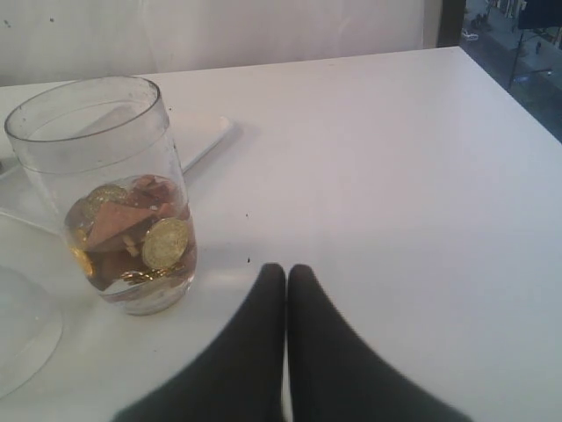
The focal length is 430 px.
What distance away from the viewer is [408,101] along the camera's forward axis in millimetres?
574

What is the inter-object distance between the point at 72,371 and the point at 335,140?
0.348 meters

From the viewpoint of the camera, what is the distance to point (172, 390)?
0.206 feet

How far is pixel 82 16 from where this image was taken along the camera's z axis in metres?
0.699

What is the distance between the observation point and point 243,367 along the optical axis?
0.230 ft

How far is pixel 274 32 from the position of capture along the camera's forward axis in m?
0.724

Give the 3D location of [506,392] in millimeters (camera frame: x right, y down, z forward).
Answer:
(133, 118, 258)

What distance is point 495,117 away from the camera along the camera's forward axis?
0.522 metres

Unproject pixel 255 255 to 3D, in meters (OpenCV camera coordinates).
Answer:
(-0.021, 0.053, 0.367)

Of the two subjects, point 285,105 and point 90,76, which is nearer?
point 285,105

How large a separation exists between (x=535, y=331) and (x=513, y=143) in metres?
0.247

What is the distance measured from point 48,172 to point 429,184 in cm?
33.3

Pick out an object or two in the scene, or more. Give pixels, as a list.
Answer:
- clear dome-shaped lid [22,330]
- clear measuring cup [114,193]

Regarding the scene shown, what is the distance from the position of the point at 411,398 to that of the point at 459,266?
30.4cm

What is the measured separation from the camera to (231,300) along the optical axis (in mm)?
330

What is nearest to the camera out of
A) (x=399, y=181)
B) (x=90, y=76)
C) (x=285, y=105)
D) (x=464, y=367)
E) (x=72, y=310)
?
(x=464, y=367)

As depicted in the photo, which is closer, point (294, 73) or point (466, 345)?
point (466, 345)

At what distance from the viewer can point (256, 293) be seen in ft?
0.321
